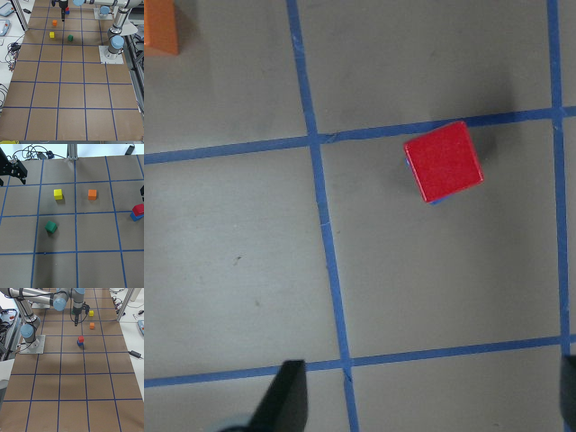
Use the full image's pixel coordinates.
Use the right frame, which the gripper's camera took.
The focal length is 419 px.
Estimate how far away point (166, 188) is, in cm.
35.9
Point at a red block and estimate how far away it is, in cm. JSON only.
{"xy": [443, 162], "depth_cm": 31.8}
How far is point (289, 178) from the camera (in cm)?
35.7
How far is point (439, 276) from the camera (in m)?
0.38
